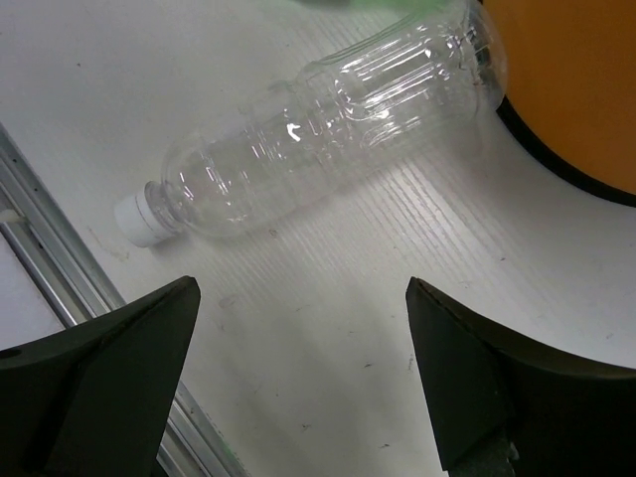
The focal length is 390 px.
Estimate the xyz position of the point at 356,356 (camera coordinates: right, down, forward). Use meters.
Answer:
(0.023, 0.069, 0.240)

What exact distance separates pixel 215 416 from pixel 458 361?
0.657ft

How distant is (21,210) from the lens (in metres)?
0.259

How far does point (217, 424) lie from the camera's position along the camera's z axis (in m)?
0.250

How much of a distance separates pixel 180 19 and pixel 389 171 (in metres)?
0.165

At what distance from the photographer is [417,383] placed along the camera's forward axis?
0.778 ft

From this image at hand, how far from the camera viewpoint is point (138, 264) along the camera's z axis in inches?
9.93

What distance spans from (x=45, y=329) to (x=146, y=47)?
7.75 inches

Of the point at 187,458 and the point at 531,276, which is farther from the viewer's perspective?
the point at 187,458

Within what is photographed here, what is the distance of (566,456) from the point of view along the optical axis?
0.199 feet

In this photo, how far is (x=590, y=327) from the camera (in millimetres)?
227

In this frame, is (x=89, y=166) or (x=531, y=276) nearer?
(x=531, y=276)

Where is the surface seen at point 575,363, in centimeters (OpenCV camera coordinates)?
(4.9, 2.3, 7.3)

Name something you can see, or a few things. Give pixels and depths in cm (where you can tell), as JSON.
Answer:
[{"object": "counter", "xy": [327, 378], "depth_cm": 24.2}, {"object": "clear bottle", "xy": [319, 140]}]

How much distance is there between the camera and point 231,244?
24.6 cm

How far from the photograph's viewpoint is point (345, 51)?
0.237 meters

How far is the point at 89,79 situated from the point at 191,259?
136 mm

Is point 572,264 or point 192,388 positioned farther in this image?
point 192,388
